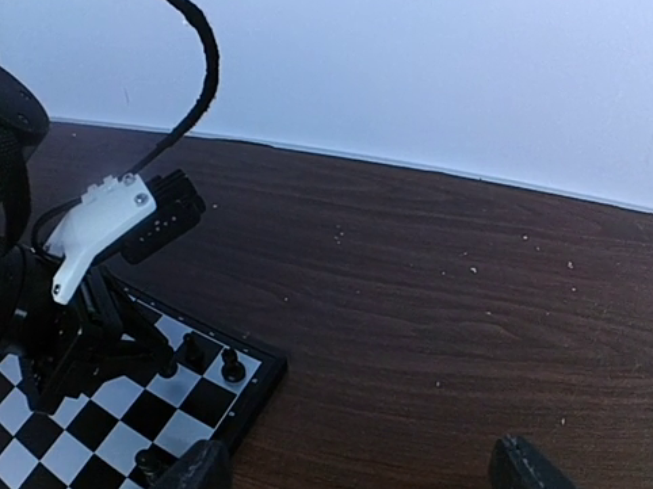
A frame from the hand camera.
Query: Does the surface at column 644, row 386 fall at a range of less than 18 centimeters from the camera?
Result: No.
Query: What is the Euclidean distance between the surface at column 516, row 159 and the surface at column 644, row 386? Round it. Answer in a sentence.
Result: The straight-line distance between the surface at column 516, row 159 and the surface at column 644, row 386 is 33 centimeters.
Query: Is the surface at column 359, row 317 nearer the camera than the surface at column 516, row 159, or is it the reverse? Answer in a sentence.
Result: Looking at the surface at column 359, row 317 and the surface at column 516, row 159, the camera sits closer to the surface at column 359, row 317.
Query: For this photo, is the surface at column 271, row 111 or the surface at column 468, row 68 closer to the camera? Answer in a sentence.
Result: Of the surface at column 271, row 111 and the surface at column 468, row 68, the camera is closer to the surface at column 468, row 68.
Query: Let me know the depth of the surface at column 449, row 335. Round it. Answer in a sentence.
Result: The surface at column 449, row 335 sits 38 centimeters from the camera.
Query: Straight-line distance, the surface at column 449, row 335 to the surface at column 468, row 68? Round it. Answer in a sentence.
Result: The direct distance between the surface at column 449, row 335 and the surface at column 468, row 68 works out to 31 centimeters.
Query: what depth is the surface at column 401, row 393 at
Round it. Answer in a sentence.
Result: The distance from the camera to the surface at column 401, row 393 is 34 centimeters.
